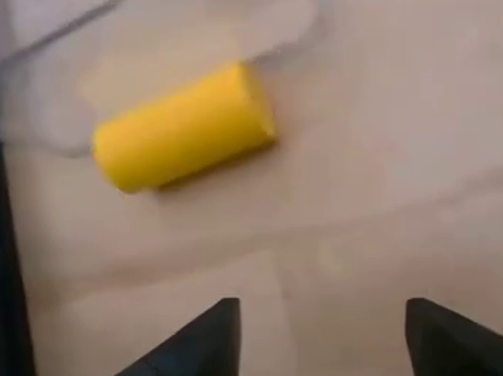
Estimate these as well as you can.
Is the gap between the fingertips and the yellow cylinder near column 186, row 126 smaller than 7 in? yes
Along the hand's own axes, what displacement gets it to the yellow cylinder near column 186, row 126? left 1.6 in / up 1.5 in / forward 2.5 in
